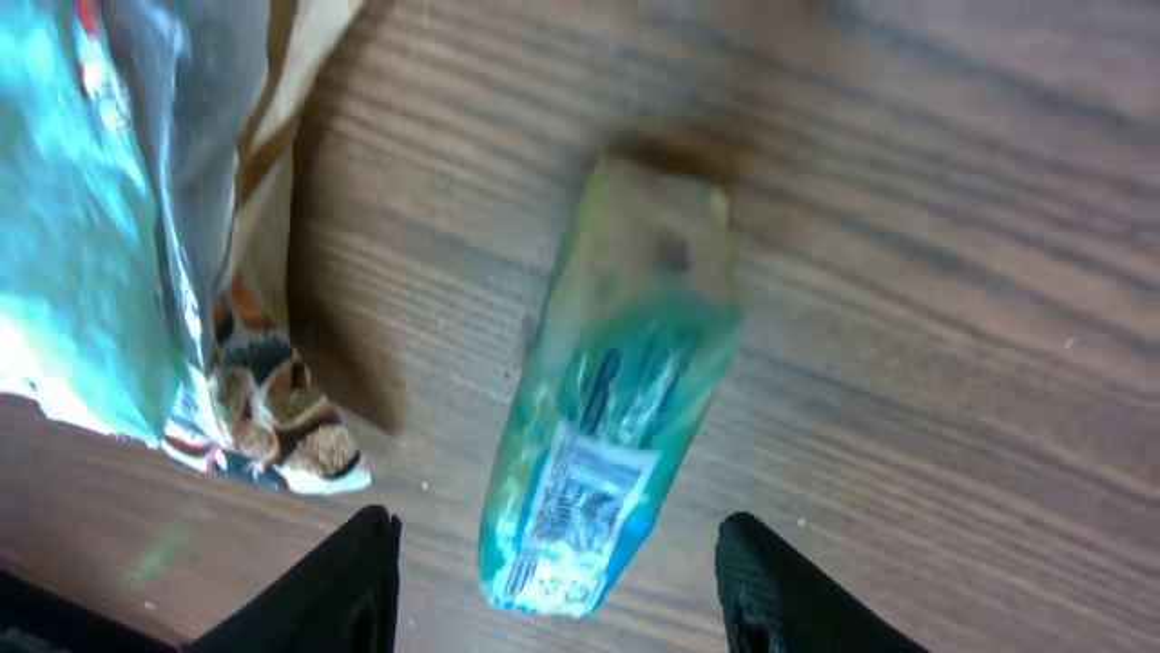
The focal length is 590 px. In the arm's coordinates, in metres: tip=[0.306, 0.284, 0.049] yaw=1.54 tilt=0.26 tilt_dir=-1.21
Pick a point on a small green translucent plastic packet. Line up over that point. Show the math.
Small green translucent plastic packet: at (638, 332)
Going straight down, the gripper lands at: (580, 519)
Gap right in the picture ≈ 0.008 m
Gap up in the picture ≈ 0.036 m
Picture right, in the arm's axes = (cos(yaw), sin(yaw)) = (cos(1.54), sin(1.54)) = (0.031, 1.000)
Picture up, in the arm's axes = (-sin(yaw), cos(yaw)) = (-1.000, 0.031)
Move = gap right · picture right + gap up · picture up = 0.008 · (0.031, 1.000) + 0.036 · (-1.000, 0.031) = (-0.036, 0.009) m
New position = tip + move = (0.306, 0.284) + (-0.036, 0.009) = (0.270, 0.293) m
Length of the move = √((-0.036)² + 0.009²) = 0.037 m
Lined up already (within 0.02 m)? 0.037 ≥ 0.02, so no
